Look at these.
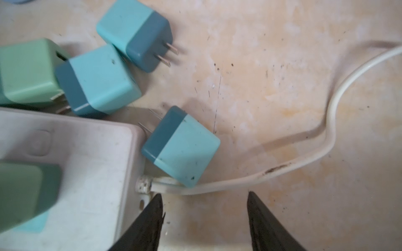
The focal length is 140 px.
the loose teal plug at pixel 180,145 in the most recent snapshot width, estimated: 4.4 cm
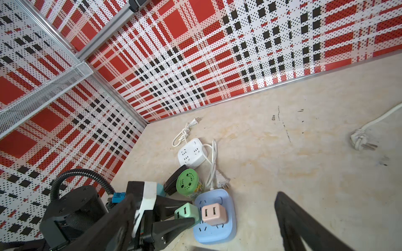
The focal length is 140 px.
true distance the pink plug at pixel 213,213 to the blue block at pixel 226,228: 4.9 cm
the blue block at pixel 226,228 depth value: 29.0 cm
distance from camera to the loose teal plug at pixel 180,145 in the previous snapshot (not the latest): 9.9 cm
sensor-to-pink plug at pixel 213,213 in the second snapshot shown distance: 27.6 cm
